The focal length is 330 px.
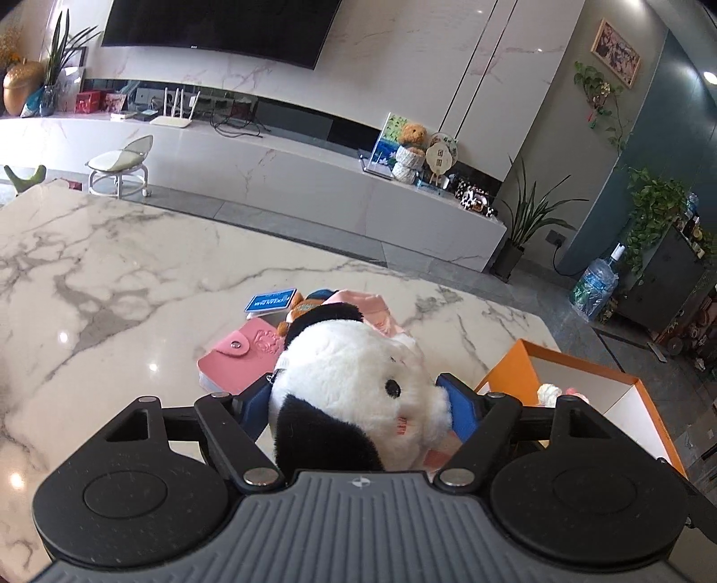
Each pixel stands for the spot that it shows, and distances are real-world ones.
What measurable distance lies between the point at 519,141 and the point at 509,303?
3.053ft

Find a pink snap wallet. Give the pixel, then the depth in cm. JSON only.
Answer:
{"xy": [237, 354], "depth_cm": 30.9}

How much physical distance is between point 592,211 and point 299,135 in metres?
1.985

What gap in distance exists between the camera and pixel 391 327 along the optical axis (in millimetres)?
344

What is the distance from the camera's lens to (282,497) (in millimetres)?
54

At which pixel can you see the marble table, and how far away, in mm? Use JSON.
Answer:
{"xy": [112, 268], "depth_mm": 356}

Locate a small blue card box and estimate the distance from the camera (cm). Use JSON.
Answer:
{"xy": [269, 300], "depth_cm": 38.8}

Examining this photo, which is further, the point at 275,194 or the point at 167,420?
the point at 275,194

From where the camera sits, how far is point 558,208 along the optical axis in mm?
1886

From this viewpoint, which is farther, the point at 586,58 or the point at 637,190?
the point at 637,190

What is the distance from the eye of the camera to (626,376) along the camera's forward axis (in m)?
0.382

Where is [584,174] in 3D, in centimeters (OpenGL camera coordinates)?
(147.4, 82.5, -172.6)

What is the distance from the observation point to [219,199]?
145.0 cm

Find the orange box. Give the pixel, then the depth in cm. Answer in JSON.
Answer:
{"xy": [628, 403], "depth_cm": 39.4}

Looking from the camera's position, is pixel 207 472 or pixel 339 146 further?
pixel 339 146

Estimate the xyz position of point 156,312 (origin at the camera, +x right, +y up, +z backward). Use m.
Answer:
(-0.236, -0.015, -0.336)

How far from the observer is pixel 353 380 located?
11.4 cm

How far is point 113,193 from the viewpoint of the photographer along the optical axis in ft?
3.654

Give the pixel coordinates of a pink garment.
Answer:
(371,309)

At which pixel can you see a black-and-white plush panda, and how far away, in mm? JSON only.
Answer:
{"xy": [353, 385], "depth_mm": 113}

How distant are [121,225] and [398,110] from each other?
1.474 m

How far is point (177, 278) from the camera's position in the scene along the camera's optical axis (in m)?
0.392

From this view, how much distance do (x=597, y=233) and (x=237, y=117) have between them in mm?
2490
